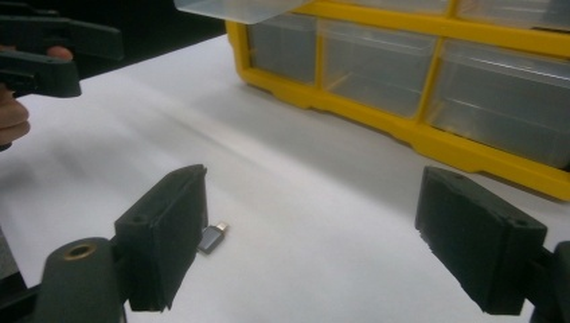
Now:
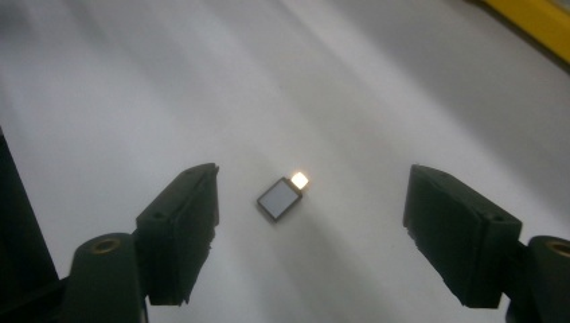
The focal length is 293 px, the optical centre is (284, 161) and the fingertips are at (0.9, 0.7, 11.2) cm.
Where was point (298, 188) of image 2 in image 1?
[220, 229]
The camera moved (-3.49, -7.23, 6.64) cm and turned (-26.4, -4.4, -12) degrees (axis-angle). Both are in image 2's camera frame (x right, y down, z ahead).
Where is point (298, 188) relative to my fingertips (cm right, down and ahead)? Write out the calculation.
Same point in image 1: (220, 229)
Lens distortion: small
Corrected for the turn = (220, 229) rotated by (26.4, 4.4, 12) degrees = (245, 80)
Parallax in y = 80 − 188 = -108 px
Pixels from centre = 80 − 161 = -81 px
Depth = (focal length × move down − pixels from centre × move ahead) / parallax = (293 × (-7.23) − (-81) × 6.64) / (-108) = (-2118.39 − (-537.84)) / (-108) = -1580.55 / (-108) = 14.6 cm
Right of the camera = (x − centre x) × depth / focal length = (298 − 284) × 14.6 / 293 = 0.7 cm
Down from the camera = (y − centre y) × depth / focal length = (188 − 161) × 14.6 / 293 = 1.3 cm
From the fingertips = (right, down, depth) − fingertips = (0.7, 1.3, 14.6) − (0.9, 0.7, 11.2) = (-0.2, 0.6, 3.4) cm
Is that point where the fingertips would close? no
